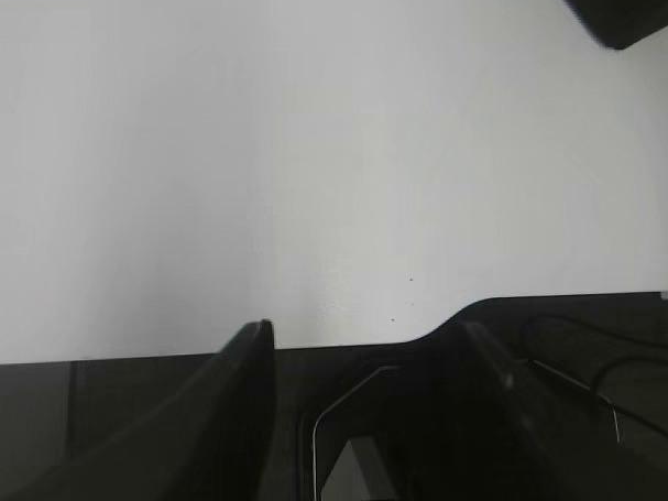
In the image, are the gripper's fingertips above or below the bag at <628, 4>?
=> Below.
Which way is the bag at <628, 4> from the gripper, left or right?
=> Right.
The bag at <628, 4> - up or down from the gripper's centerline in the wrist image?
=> Up.
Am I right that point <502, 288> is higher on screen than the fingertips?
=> Yes.
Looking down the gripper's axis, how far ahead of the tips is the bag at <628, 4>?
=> 25.8 centimeters.
